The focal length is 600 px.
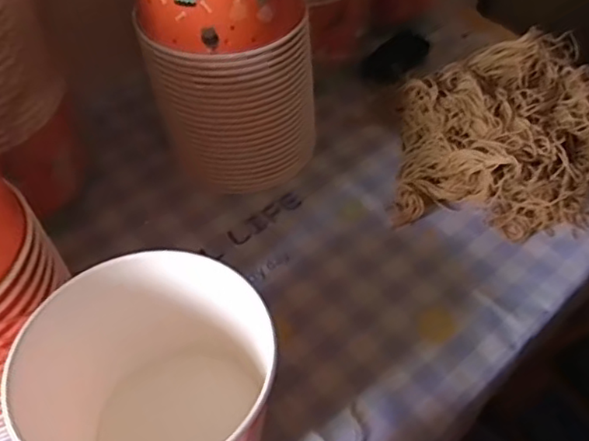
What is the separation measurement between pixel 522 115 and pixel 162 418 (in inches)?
19.31

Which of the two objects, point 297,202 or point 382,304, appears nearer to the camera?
point 382,304

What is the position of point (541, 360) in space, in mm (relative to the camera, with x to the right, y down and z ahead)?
(341, 195, 794)

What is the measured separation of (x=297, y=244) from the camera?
2.075ft

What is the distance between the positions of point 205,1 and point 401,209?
0.284 m

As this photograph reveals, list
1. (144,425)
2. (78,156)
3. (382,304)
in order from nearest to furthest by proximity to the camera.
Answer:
1. (144,425)
2. (382,304)
3. (78,156)

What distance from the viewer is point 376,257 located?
0.606 m

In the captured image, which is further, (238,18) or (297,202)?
(297,202)

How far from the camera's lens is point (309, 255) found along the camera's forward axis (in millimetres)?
622

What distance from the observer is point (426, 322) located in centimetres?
56.2

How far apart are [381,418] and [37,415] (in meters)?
0.261

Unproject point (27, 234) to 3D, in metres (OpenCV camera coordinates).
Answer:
(-0.191, 0.010, 0.475)

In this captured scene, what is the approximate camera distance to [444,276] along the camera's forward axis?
59.2 cm

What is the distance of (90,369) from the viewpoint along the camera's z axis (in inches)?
19.04

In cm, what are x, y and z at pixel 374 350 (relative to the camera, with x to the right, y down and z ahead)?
(7.4, 11.9, 54.6)

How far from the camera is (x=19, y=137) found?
545 millimetres

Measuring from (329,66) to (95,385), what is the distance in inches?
18.24

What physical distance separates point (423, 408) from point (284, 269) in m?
0.196

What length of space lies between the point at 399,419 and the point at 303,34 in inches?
14.83

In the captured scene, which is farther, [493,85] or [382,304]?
[493,85]

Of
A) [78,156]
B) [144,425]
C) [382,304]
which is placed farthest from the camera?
[78,156]

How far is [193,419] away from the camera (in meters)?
0.497

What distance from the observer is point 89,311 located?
1.528ft
